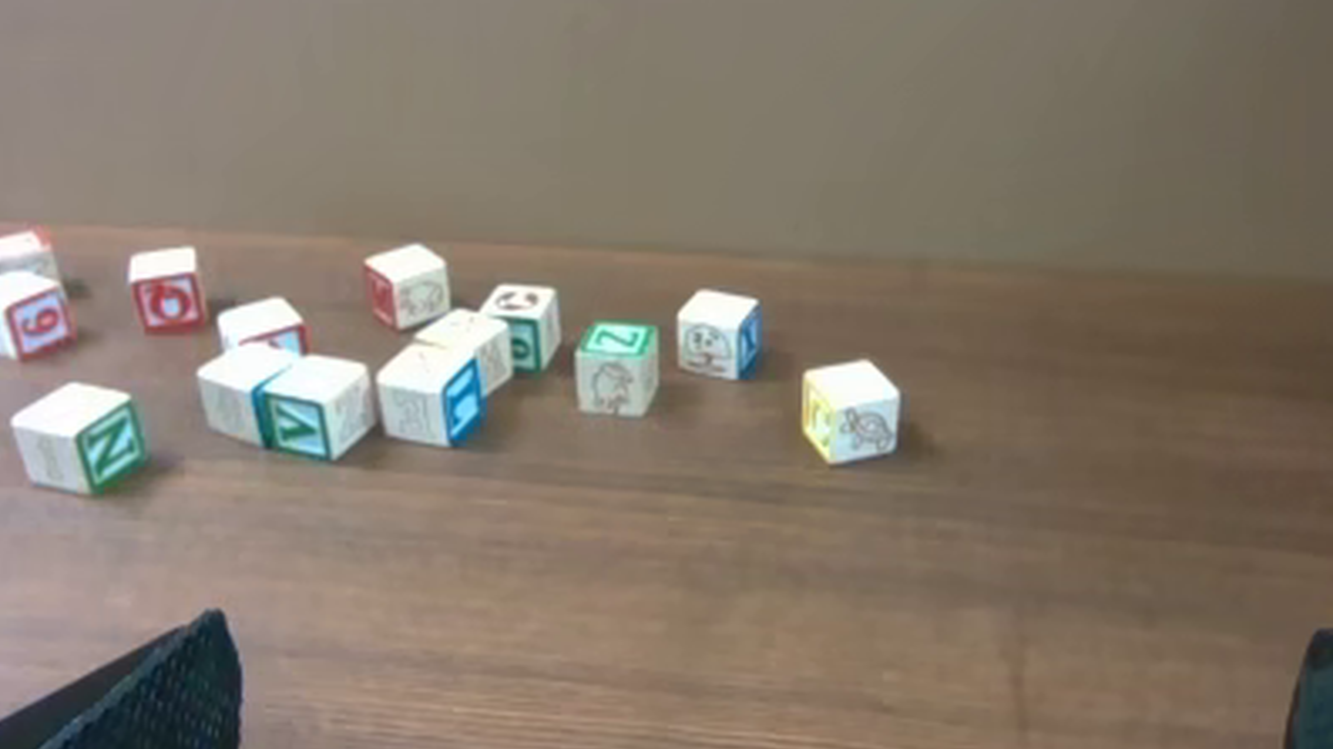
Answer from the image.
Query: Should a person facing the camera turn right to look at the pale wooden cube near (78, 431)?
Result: yes
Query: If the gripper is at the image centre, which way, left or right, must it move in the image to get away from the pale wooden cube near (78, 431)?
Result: right
